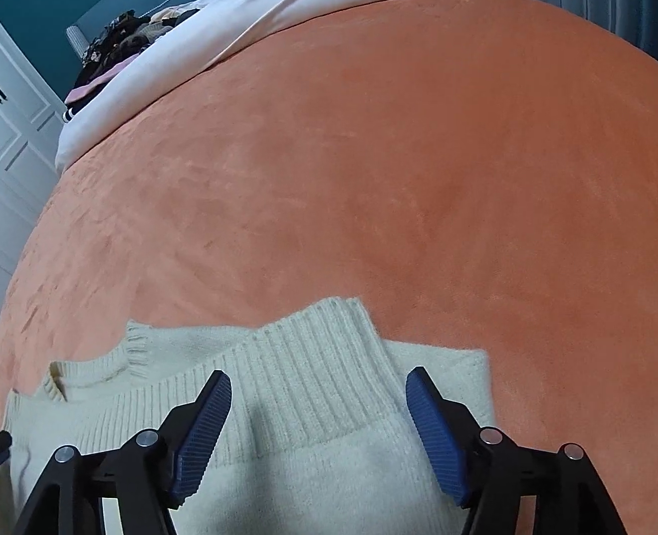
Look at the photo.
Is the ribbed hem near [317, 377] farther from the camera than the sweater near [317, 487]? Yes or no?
Yes.
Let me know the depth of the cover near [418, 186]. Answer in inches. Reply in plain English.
Depth: 7.9 in.
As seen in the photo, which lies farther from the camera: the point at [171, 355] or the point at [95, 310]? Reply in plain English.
I'd go with the point at [95, 310].
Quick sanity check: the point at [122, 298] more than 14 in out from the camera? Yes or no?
No.
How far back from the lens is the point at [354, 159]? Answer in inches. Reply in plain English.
That's 9.4 in.
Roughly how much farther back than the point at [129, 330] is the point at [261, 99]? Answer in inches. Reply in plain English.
Depth difference is 7.2 in.
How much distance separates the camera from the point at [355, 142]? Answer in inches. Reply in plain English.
9.8 in or so.
